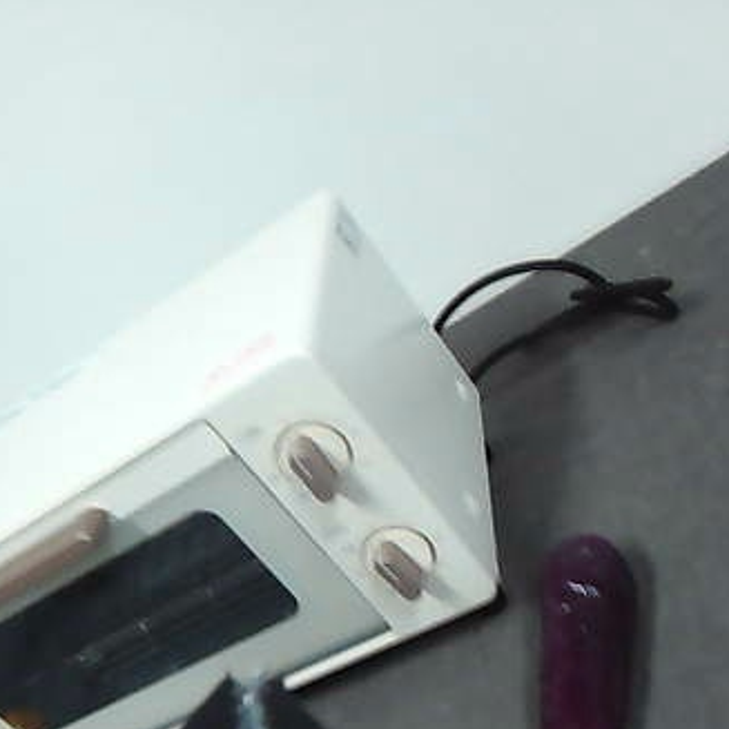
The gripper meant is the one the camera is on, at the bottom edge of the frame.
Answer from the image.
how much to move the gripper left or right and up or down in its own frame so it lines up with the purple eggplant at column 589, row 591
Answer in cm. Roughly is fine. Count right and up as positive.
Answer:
[16, -14]
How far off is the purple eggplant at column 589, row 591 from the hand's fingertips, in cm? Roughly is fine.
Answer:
38
